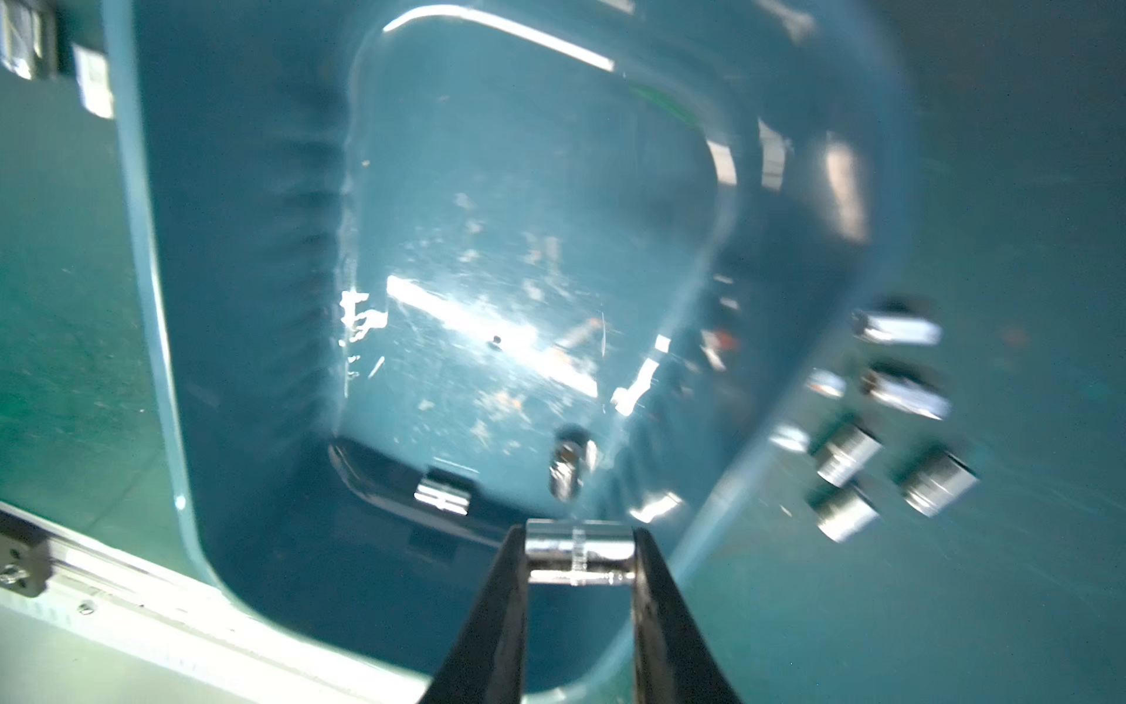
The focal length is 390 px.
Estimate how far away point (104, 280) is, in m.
0.178
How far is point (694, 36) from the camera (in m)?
0.123
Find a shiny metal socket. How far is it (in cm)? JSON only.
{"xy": [850, 448], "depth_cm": 16.9}
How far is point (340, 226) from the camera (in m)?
0.154
